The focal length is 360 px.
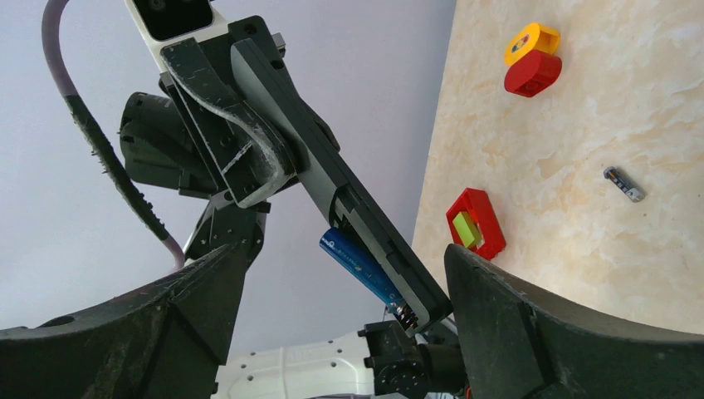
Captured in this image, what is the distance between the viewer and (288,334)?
0.758m

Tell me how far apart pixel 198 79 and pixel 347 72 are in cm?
58.8

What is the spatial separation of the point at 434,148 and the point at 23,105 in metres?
0.737

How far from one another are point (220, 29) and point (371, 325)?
1.285 ft

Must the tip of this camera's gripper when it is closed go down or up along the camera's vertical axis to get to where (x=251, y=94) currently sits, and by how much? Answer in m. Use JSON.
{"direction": "up", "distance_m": 0.071}

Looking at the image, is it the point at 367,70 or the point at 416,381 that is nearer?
the point at 416,381

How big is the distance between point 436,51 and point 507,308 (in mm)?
791

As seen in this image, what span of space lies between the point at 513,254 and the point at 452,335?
0.174 m

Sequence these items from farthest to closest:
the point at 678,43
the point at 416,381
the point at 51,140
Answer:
the point at 51,140 → the point at 416,381 → the point at 678,43

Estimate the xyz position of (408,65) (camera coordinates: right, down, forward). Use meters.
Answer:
(0.120, -0.293, 0.770)

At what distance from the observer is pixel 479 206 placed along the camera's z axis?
501 millimetres

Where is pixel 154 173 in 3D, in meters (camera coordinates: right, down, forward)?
(-0.163, -0.024, 0.295)

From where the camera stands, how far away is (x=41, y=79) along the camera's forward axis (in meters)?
0.612

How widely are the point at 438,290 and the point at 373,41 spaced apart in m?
0.728

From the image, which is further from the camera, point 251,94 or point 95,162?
point 95,162

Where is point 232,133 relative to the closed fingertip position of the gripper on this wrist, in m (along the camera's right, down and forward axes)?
(-0.064, -0.060, 0.056)

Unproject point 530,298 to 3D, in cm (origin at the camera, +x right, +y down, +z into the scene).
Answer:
(4.5, 2.4, 8.9)

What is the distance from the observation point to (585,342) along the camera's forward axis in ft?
0.196

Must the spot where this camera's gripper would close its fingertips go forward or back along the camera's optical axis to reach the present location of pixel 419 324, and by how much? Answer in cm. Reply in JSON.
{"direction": "back", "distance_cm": 2.9}

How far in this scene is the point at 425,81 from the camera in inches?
30.77

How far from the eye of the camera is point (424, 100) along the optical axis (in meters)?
0.785

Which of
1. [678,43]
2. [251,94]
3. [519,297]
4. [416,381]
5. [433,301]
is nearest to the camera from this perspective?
[519,297]

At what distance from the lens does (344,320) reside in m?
0.788

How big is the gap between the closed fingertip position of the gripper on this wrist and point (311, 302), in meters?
0.652

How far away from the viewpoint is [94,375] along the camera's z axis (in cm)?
6.1

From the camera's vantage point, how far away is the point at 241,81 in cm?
17.4

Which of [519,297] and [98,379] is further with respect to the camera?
[519,297]
